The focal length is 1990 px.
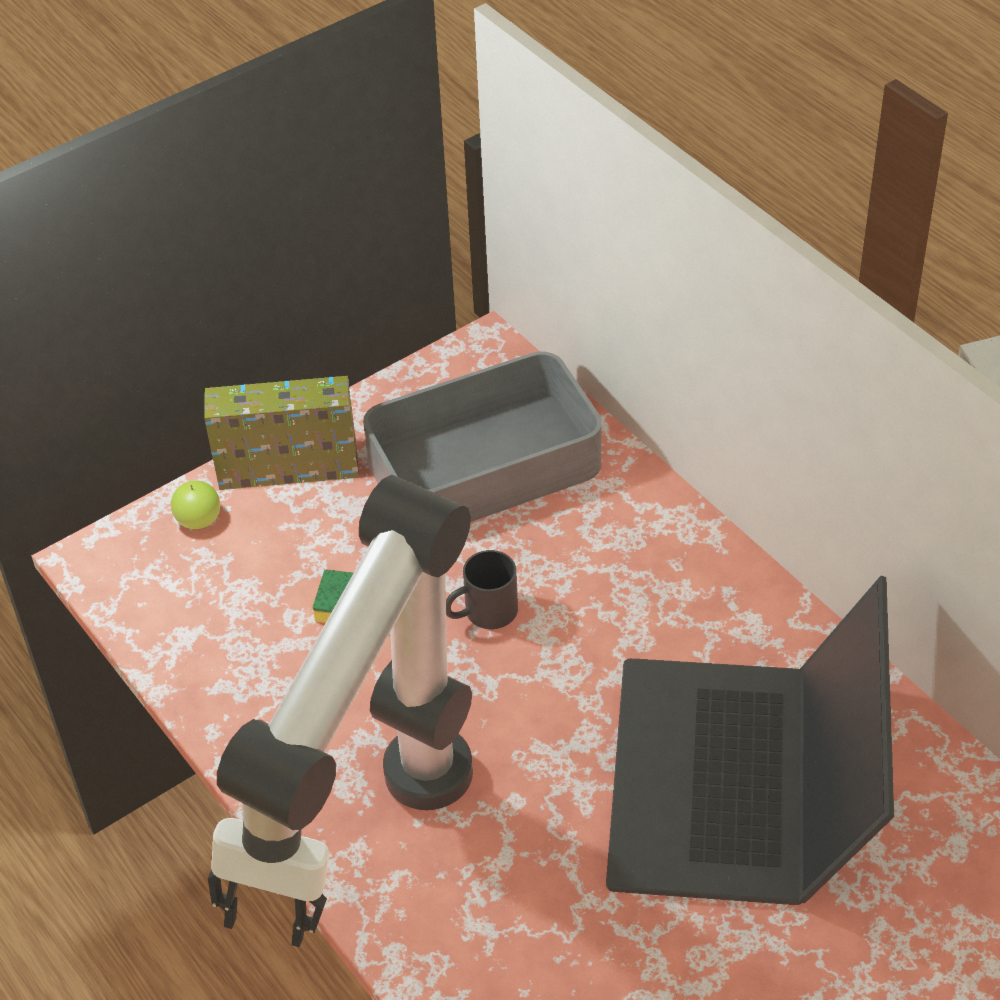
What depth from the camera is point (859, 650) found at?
247.2cm

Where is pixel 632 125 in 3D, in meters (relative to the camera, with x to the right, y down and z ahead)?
(0.170, -0.481, 2.556)

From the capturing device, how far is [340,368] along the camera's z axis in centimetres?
322.6

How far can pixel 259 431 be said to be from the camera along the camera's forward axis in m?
2.824

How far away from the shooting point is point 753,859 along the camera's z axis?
8.020 ft

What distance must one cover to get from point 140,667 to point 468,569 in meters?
0.463

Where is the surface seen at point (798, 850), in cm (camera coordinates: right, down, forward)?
(36.8, 43.2, 245.2)

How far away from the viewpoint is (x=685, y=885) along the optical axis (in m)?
2.425

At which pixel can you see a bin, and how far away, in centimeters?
[490,435], 295.9 centimeters

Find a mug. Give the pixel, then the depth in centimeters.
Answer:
(487, 590), 265.6 centimeters

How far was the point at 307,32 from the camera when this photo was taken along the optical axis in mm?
5212

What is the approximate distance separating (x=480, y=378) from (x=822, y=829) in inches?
34.90

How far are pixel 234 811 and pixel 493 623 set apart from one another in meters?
0.437

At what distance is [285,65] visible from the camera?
109.11 inches

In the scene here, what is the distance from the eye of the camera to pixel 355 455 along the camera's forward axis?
113.31 inches

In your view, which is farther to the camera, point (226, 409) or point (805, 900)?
point (226, 409)

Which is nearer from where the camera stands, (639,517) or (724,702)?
(724,702)

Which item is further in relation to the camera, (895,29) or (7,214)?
(895,29)

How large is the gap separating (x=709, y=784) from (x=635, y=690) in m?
0.173
